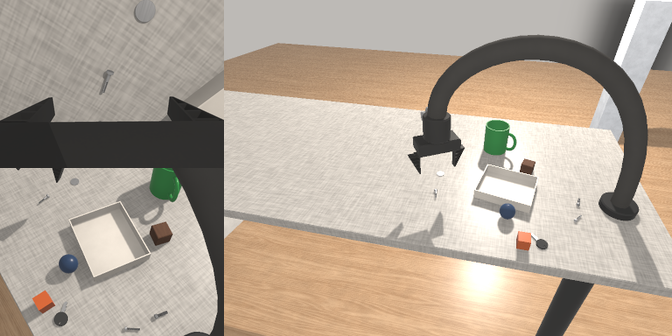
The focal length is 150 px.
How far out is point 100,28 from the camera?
0.178 m

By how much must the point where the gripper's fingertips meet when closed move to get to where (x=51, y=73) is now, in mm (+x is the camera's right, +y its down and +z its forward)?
(-78, -31, 77)

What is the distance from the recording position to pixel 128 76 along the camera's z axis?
199mm

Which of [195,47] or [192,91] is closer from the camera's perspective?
[195,47]

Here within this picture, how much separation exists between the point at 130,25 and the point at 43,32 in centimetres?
10.4

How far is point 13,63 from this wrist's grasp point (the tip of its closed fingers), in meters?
0.151

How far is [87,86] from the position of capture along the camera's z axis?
205 mm

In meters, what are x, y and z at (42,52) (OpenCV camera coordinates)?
(-0.087, -0.039, 0.189)

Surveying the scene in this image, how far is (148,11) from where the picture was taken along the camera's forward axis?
0.557 feet

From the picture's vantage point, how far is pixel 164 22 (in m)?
0.175

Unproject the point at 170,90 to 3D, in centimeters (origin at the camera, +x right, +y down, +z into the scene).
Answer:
(8.0, 0.9, 20.6)

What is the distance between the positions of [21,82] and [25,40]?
0.057 meters

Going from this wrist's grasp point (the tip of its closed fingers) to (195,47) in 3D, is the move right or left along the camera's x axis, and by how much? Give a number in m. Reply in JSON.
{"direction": "right", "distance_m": 0.103}

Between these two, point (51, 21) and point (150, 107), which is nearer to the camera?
point (51, 21)

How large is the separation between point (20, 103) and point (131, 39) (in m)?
0.177

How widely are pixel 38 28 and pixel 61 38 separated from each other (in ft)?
0.093

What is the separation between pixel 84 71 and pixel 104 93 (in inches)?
1.60

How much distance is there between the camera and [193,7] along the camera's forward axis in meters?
0.170

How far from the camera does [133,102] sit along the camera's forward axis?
0.213m

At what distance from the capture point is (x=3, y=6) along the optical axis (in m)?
0.171

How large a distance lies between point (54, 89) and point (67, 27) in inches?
3.29

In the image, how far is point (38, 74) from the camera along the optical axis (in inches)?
7.82

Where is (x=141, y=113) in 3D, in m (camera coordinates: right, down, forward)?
(0.043, 0.042, 0.219)
